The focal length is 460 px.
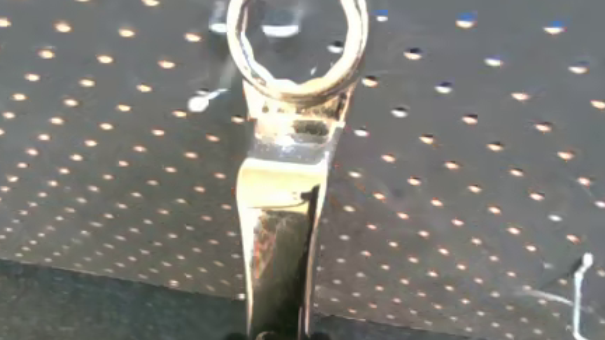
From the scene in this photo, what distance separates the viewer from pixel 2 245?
325 millimetres

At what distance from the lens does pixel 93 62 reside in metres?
0.179

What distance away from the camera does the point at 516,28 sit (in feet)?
0.482

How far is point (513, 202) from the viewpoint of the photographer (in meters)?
0.206

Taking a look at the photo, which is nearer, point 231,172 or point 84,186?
point 231,172

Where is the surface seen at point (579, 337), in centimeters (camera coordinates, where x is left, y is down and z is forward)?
(-16.3, 10.0, 27.5)

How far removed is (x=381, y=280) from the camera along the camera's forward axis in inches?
10.83

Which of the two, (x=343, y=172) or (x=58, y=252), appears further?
(x=58, y=252)

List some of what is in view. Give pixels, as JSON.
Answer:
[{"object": "shiny silver steel ring wrench", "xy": [283, 209]}]

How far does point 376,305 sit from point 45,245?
238 mm

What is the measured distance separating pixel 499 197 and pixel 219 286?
7.72 inches

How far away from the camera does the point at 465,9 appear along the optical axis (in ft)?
0.473

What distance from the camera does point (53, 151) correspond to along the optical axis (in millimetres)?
227

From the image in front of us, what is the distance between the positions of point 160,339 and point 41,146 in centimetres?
16.1

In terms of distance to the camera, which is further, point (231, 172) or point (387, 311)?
point (387, 311)

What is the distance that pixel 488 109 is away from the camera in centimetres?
17.1

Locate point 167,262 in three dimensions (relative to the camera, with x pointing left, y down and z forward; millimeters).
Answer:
(93, 63, 302)

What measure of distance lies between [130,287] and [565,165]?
0.290m
